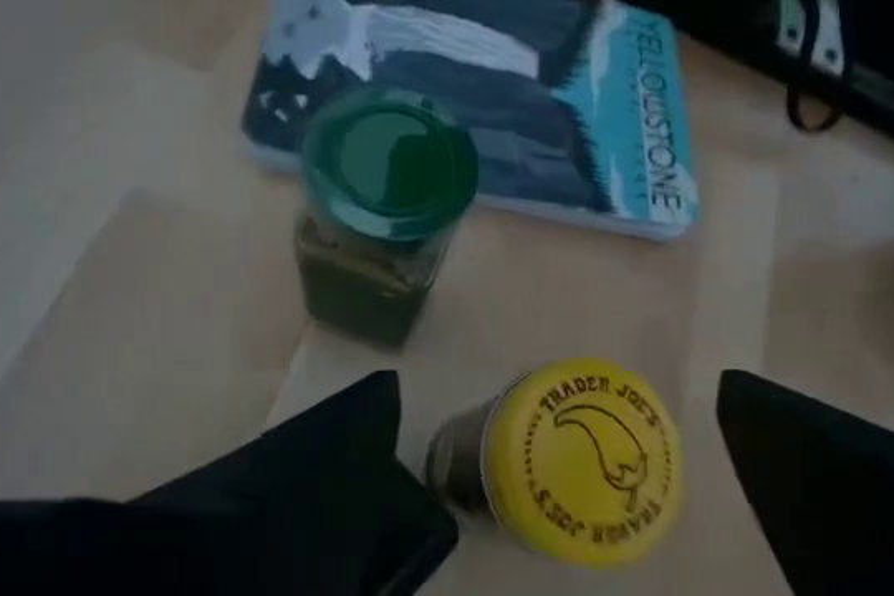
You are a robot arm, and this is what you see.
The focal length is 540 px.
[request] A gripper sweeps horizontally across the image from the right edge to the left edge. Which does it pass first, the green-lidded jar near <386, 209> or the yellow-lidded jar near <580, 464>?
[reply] The yellow-lidded jar.
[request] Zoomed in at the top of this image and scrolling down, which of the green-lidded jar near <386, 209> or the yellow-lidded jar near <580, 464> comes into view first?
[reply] The green-lidded jar.
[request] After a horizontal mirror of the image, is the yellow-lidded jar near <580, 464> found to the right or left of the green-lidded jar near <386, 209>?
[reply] Left.
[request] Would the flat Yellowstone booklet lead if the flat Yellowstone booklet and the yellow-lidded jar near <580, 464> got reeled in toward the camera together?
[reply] No.
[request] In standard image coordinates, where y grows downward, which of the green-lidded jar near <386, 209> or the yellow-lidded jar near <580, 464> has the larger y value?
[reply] The yellow-lidded jar.
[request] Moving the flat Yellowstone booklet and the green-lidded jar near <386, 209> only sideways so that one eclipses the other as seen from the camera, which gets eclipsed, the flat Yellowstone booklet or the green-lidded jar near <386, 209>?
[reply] The flat Yellowstone booklet.
